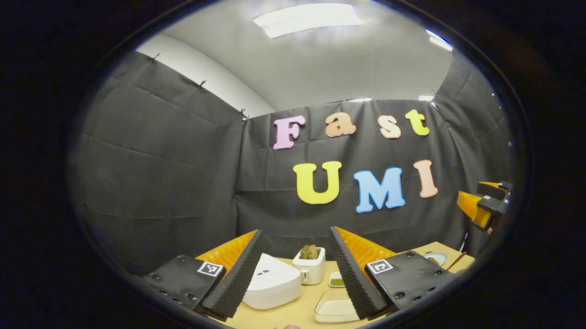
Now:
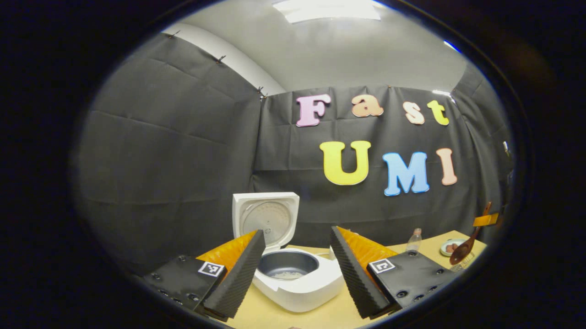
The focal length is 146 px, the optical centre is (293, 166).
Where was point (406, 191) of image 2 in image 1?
[380, 207]
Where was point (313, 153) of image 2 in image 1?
[288, 174]
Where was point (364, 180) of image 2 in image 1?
[335, 199]
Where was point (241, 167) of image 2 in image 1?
[224, 188]
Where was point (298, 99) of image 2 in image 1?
[275, 122]
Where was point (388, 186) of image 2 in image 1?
[360, 203]
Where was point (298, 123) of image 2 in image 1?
[275, 146]
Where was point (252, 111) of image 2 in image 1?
[234, 135]
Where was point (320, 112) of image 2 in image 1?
[295, 134]
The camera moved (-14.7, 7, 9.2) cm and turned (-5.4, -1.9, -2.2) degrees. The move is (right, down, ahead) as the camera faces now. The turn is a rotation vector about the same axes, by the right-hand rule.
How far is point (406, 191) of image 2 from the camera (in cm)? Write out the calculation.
Same point in image 1: (380, 207)
Lens distortion: too large to triangulate
Depth ≈ 73.4 cm
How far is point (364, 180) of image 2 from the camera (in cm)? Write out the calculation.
Same point in image 1: (335, 199)
Lens distortion: too large to triangulate
Depth ≈ 86.7 cm
